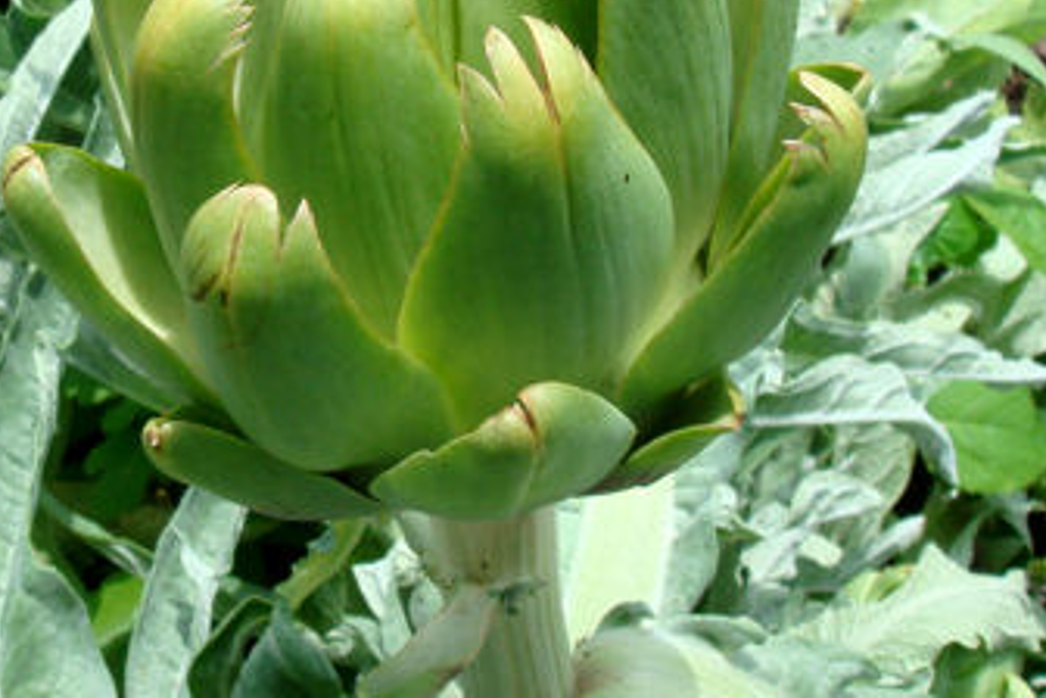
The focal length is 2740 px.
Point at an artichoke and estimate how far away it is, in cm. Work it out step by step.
Pixel: (437, 144)
Endpoints: (20, 232), (848, 70)
Apparent size = √((848 - 20)² + (232 - 70)²) = 844 px
Actual size ≈ 10.4 cm
Depth = focal length × actual size / apparent size = 2740 × 10.4 / 844 = 33.8 cm
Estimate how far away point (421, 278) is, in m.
0.332
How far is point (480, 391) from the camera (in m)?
0.339
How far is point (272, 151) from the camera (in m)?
0.337
